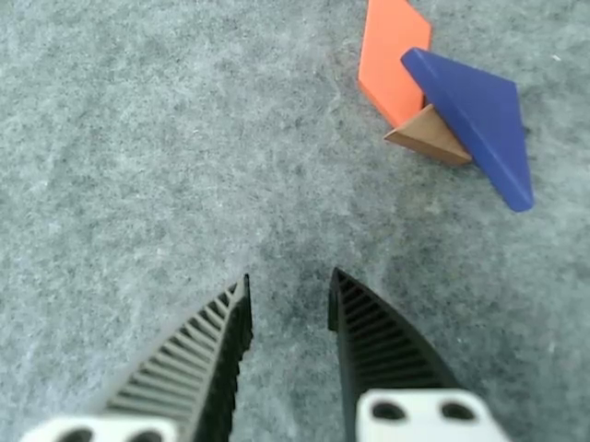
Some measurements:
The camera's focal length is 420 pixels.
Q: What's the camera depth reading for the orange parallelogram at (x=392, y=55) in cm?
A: roughly 15.4 cm
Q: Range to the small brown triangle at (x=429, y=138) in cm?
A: roughly 14.3 cm
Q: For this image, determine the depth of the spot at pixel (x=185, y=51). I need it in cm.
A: roughly 16.1 cm
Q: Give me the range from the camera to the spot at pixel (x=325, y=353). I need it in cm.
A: roughly 14.3 cm
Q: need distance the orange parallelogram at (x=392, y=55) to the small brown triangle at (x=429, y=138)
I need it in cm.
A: roughly 3.5 cm
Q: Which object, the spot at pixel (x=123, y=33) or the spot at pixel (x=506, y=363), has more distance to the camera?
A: the spot at pixel (x=123, y=33)
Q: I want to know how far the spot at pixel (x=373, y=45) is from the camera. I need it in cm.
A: roughly 15.5 cm
